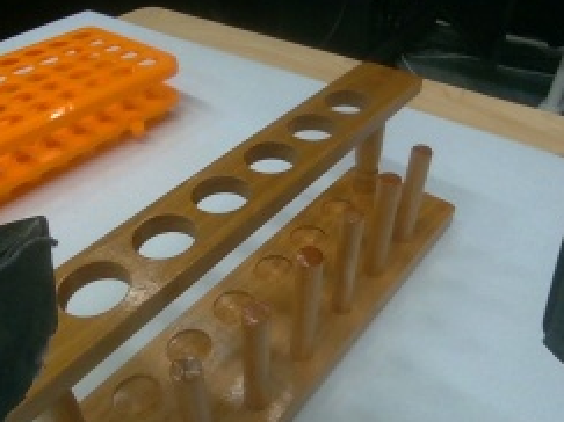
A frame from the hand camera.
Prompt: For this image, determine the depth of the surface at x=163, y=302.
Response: 6.2 in

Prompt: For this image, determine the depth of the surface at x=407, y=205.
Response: 10.0 in

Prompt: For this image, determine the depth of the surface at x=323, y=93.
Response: 9.9 in

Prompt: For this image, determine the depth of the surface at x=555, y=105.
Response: 63.0 in

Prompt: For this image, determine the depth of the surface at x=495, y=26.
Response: 62.5 in

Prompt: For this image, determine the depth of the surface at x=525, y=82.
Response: 71.9 in

